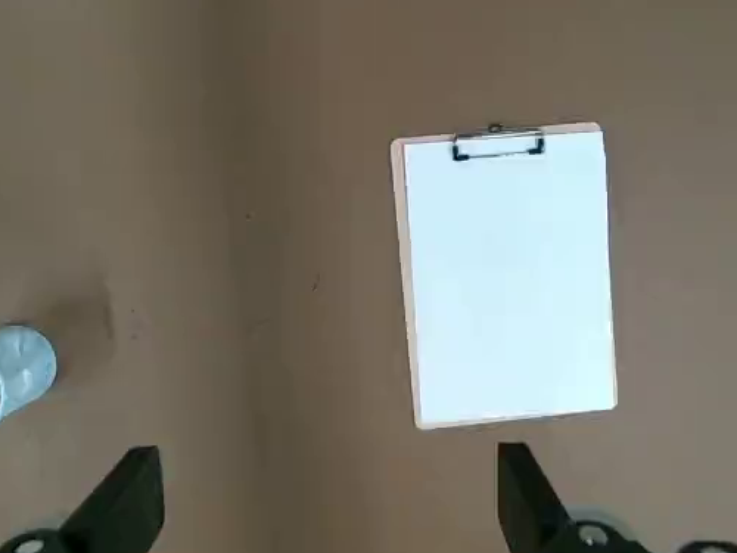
> Along the viewing direction, how far away is the clipboard? Reply in plain English.
It's about 59.8 cm away.
> Grasp planning: width of the clipboard? Reply in plain English.
roughly 21.8 cm
> What's the end-to-end length of the clipboard? Reply in plain English.
It's 31.4 cm long.
